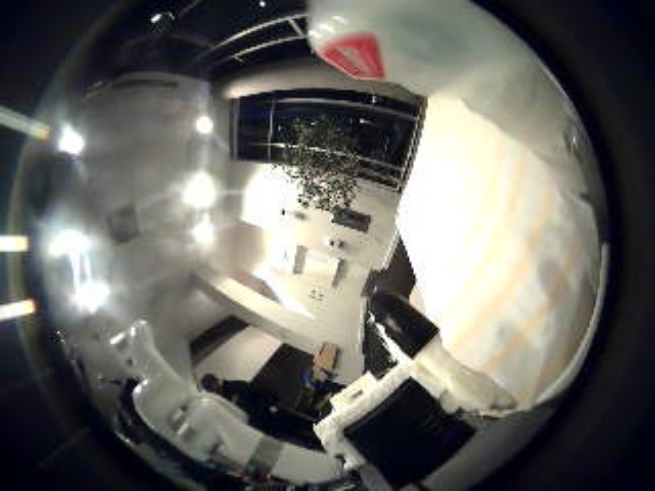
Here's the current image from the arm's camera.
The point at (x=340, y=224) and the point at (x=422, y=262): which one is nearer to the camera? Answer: Pretty sure it's the point at (x=422, y=262).
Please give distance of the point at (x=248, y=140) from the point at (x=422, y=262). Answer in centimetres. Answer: roughly 474 centimetres
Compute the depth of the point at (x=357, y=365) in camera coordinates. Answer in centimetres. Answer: Its depth is about 207 centimetres.
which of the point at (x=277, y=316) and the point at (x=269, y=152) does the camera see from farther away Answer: It would be the point at (x=269, y=152).
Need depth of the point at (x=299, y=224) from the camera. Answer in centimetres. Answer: 341 centimetres or so.
